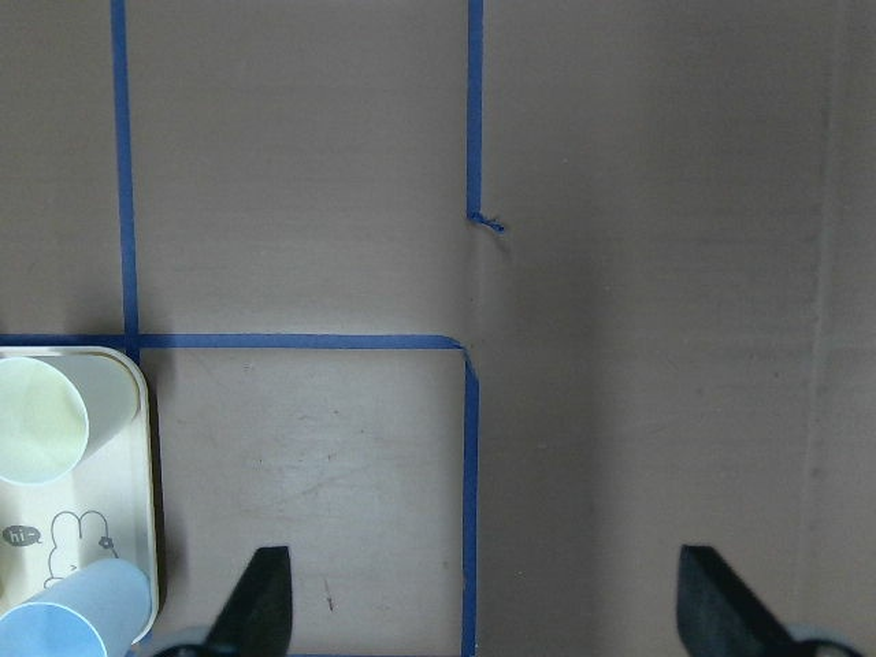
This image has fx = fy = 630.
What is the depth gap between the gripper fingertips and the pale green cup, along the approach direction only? about 0.271 m
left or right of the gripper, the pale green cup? left
